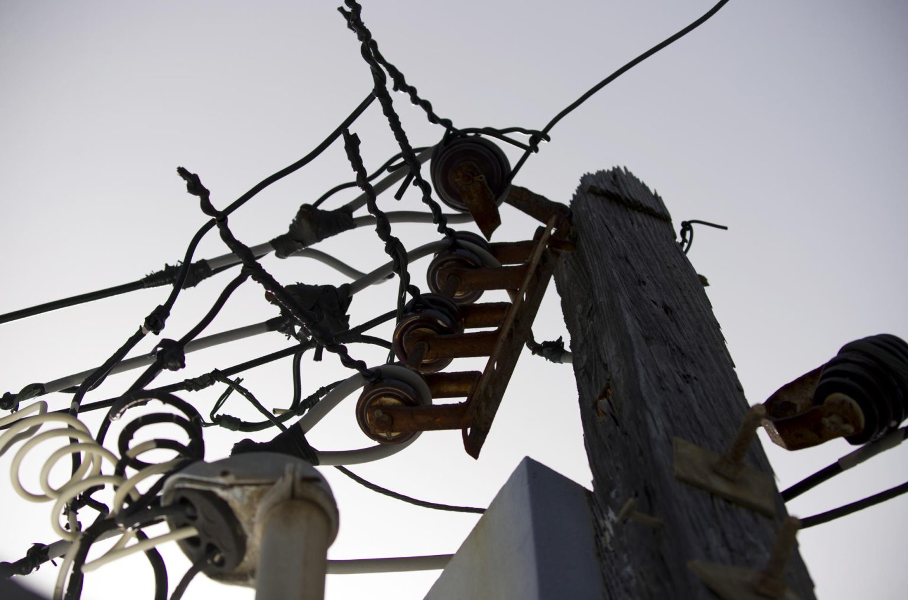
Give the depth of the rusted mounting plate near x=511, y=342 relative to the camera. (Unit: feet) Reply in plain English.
6.1 feet from the camera.
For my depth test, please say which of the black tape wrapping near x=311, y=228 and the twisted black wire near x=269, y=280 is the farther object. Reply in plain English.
The farther one is the black tape wrapping.
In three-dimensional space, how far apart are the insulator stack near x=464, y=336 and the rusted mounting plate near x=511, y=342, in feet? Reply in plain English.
Somewhere around 0.4 feet.
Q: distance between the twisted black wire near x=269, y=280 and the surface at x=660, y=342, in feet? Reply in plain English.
It comes to 2.2 feet.
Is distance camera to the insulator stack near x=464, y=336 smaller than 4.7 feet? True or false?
false
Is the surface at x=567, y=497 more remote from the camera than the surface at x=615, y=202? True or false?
false
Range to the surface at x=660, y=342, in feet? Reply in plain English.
Close to 5.1 feet.
